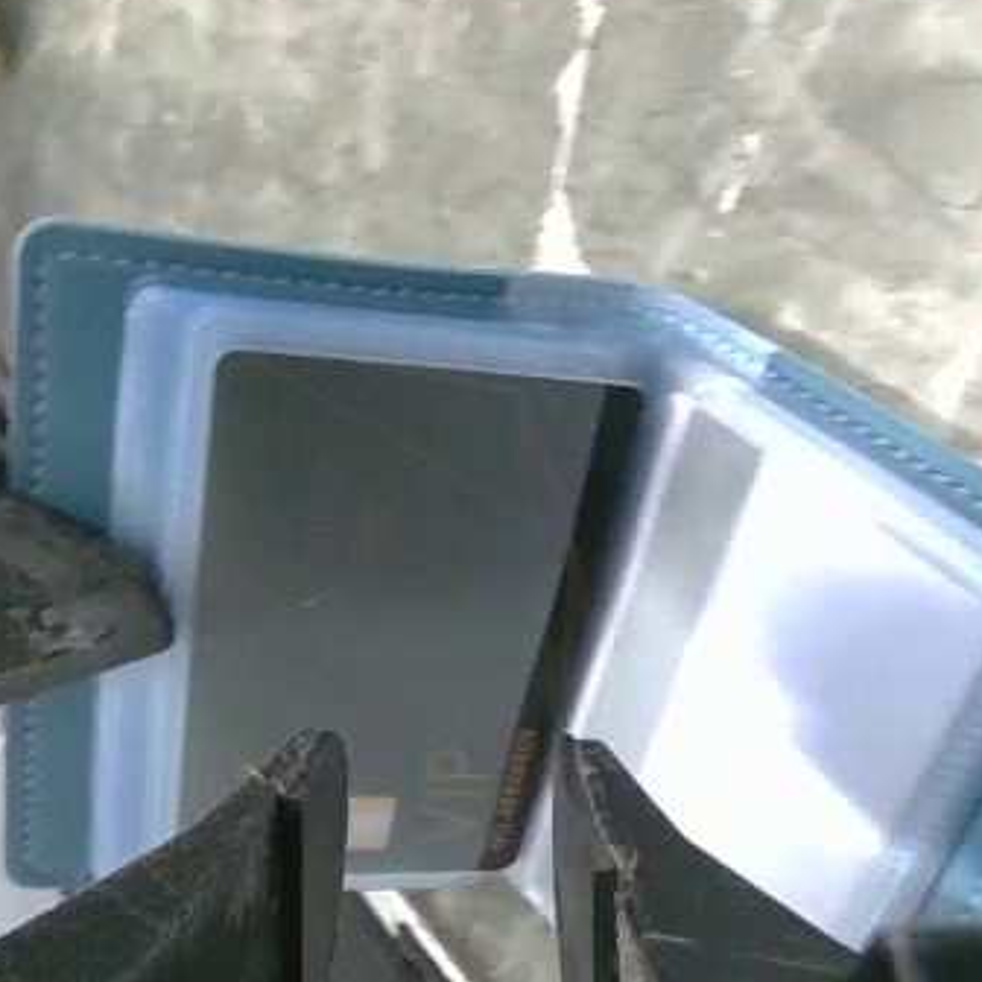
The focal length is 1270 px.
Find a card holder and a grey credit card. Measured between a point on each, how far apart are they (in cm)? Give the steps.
Card holder: at (512, 509), depth ≈ 16.7 cm
Grey credit card: at (407, 480), depth ≈ 16.1 cm
Offset in the image plane ≈ 1.4 cm
Depth offset = 16.7 − 16.1 = 0.6 cm
Distance = √(offset in the image plane² + depth offset²) = √(1.4² + 0.6²) = 1.5 cm
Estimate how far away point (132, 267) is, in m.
0.143
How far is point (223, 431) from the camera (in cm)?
15.1
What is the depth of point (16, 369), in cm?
14.7
